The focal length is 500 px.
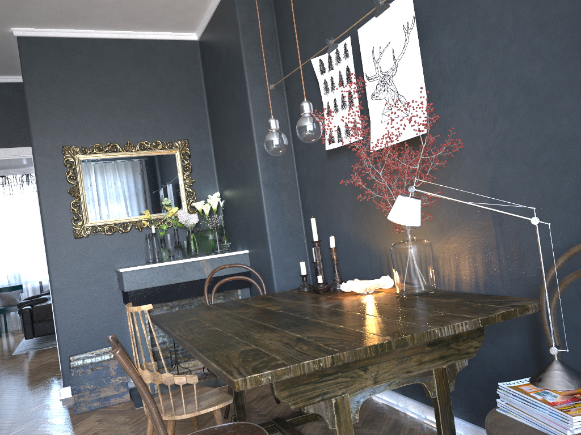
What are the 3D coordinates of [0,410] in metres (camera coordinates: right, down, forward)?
(-2.26, 1.44, 3.92)

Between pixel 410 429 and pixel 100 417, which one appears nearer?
pixel 410 429

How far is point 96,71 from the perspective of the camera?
4.30 m

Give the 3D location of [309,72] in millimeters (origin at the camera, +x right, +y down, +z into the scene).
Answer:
(128, -1027, 3376)

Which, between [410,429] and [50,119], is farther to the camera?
[50,119]

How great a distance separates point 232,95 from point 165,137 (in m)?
0.88

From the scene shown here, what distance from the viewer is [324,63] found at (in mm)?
2979

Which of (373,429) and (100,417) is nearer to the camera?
(373,429)

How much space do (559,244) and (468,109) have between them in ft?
2.22

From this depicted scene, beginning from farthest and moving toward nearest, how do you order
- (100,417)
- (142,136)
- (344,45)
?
(142,136) > (100,417) > (344,45)

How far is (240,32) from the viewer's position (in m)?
3.65

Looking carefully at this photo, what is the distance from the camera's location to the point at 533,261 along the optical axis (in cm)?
190

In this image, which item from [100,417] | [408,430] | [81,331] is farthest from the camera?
[81,331]

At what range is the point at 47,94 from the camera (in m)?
4.14

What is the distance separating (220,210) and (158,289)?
110cm

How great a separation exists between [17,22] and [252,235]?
250cm

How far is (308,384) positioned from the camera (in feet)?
5.00

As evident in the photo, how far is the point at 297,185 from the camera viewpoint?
3.75 m

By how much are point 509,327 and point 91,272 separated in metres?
3.32

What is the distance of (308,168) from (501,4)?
72.7 inches

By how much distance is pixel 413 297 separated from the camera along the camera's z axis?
2125 millimetres

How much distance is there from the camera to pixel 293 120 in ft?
12.1

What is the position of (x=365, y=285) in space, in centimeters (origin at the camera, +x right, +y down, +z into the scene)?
(35, 29, 238)
